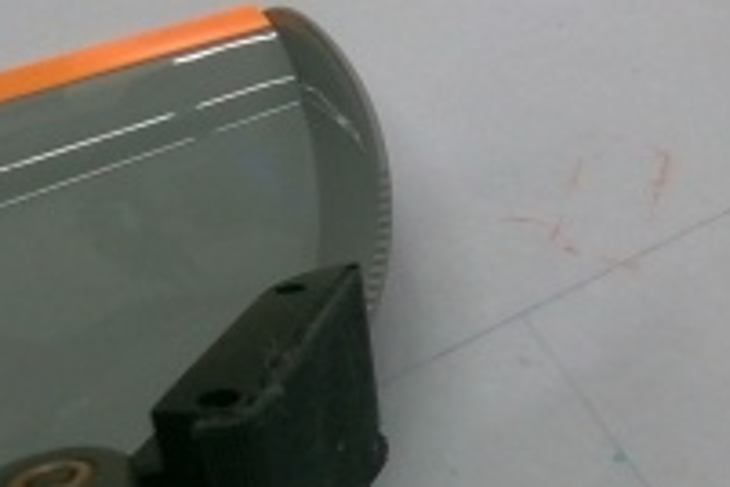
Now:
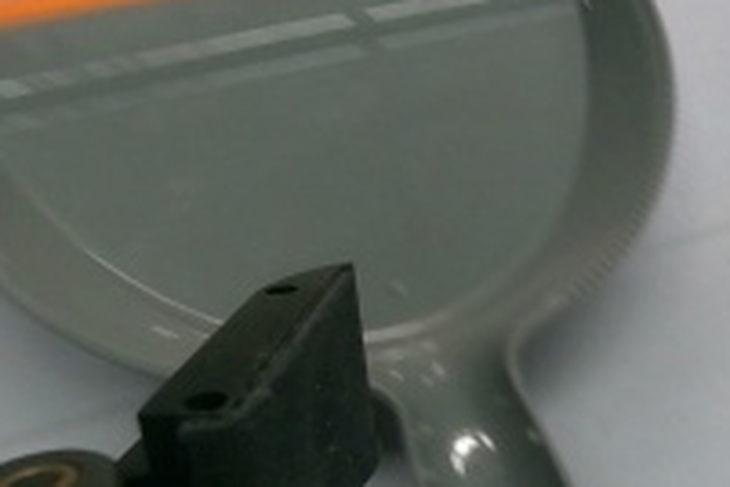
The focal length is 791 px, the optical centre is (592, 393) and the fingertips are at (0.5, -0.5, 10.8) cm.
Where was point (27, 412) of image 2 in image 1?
out of view
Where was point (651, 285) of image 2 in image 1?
[423, 409]
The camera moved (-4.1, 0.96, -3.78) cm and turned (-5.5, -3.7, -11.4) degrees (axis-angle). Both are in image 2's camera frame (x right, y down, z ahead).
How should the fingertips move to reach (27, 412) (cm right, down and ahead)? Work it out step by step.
In image 1: out of view, so can't triangulate
Depth by eye ~ 17.5 cm
Right of the camera = (x - centre x) * depth / focal length = (27 - 592) * 17.5 / 791 = -12.5 cm
Down from the camera = (y - centre y) * depth / focal length = (412 - 393) * 17.5 / 791 = 0.4 cm
From the fingertips = (right, down, depth) - fingertips = (-12.5, 0.4, 17.5) - (0.5, -0.5, 10.8) = (-13.0, 0.9, 6.7) cm
If I closed now, would that point be between the fingertips? no
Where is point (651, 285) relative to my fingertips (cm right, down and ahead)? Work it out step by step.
In image 1: (423, 409)
Lens distortion: small
With the camera's turn undone = (423, 409) rotated by (5.5, 3.7, 11.4) degrees = (482, 305)
Disparity in x = 482 - 651 = -169 px
Pixels from centre = 482 - 592 = -110 px
Depth = (focal length * move right - pixels from centre * move ahead) / disparity = (791 * (-4.1) - (-110) * (-3.78)) / (-169) = (-3243.1 - 415.8) / (-169) = -3658.9 / (-169) = 21.7 cm
Right of the camera = (x - centre x) * depth / focal length = (651 - 592) * 21.7 / 791 = 1.6 cm
Down from the camera = (y - centre y) * depth / focal length = (285 - 393) * 21.7 / 791 = -3.0 cm
From the fingertips = (right, down, depth) - fingertips = (1.6, -3.0, 21.7) - (0.5, -0.5, 10.8) = (1.1, -2.5, 10.9) cm
If I closed now, would that point be between the fingertips? no
